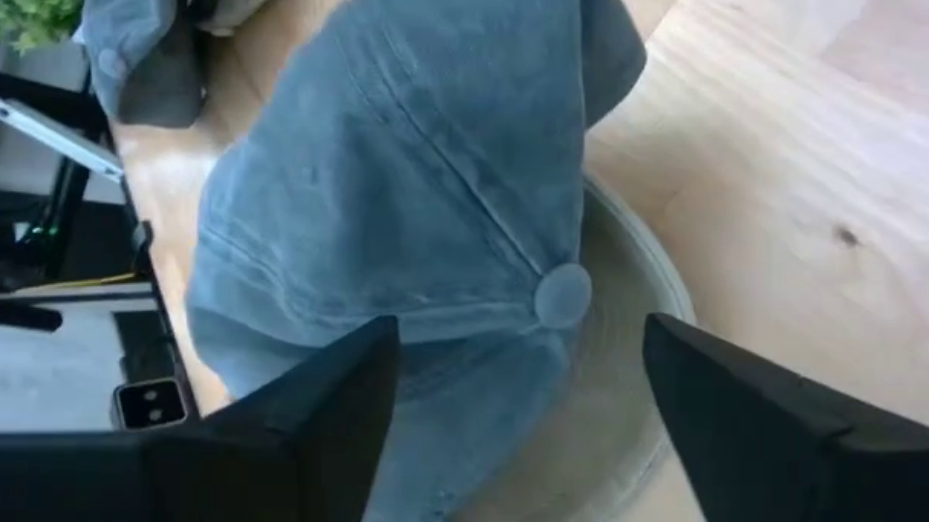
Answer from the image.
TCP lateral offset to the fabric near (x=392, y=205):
Left: 0.027 m.
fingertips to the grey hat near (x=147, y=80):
Left: 0.236 m, up: 0.046 m, forward: 0.265 m.
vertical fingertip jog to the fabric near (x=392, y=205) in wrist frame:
Up: 0.028 m.
